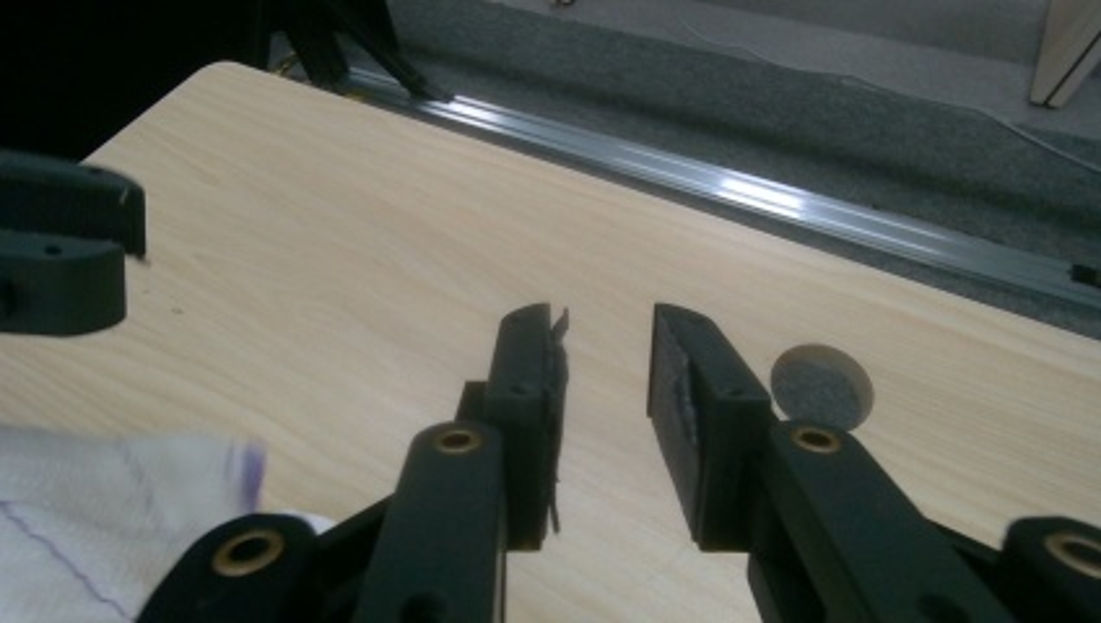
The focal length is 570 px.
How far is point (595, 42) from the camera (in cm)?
148.1
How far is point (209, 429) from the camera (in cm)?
30.8
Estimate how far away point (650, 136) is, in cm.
128.6
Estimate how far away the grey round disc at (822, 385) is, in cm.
27.7
